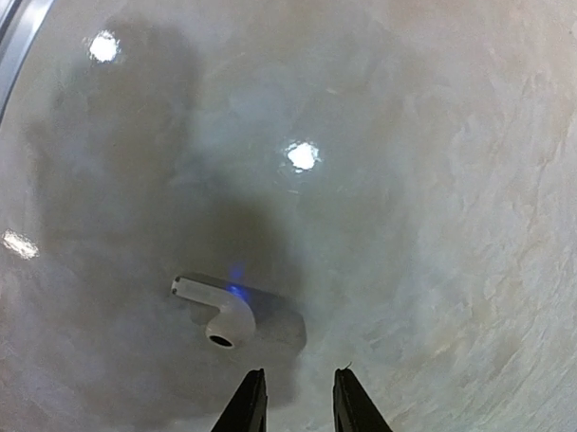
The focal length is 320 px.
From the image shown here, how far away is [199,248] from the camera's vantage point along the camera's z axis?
101mm

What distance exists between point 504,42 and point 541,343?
192 millimetres

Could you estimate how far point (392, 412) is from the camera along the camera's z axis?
5.66 inches

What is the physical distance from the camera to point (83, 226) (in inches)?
3.61

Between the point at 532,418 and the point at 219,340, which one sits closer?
the point at 219,340

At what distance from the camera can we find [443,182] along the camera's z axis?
4.44 inches

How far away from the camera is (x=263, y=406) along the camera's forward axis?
89mm

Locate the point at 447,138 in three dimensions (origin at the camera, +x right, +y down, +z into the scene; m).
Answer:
(0.059, -0.029, 0.108)

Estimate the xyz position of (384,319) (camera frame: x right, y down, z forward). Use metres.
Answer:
(0.039, 0.042, 0.124)

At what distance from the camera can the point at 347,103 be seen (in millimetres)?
98

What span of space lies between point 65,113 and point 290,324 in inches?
4.21

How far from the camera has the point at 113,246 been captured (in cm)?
9.5

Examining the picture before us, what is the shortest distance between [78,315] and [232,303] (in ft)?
0.196

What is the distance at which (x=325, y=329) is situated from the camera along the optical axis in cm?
11.9

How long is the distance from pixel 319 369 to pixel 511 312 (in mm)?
112

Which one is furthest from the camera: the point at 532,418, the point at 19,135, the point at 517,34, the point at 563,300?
the point at 532,418

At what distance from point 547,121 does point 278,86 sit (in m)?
0.130

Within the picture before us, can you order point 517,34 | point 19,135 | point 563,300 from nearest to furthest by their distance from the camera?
point 19,135, point 517,34, point 563,300

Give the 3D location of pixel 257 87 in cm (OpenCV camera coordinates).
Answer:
(-0.9, -3.9, 9.2)

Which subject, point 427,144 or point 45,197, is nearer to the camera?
point 45,197

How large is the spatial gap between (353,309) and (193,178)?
7.5 cm

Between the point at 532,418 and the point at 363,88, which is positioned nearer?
the point at 363,88

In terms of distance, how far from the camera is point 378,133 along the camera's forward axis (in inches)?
4.05
